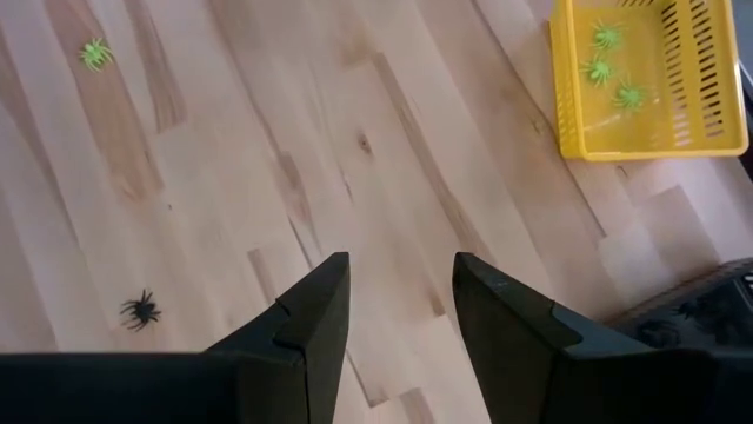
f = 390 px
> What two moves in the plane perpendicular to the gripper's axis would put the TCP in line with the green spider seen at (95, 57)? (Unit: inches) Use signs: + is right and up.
[-10.3, 2.6]
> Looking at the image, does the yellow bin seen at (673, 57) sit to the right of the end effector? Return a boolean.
true
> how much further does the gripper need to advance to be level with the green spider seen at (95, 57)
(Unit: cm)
27.2
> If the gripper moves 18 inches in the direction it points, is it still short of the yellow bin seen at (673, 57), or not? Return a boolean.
false
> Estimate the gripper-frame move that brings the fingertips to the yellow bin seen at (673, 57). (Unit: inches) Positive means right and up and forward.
[9.1, 2.6, 9.3]
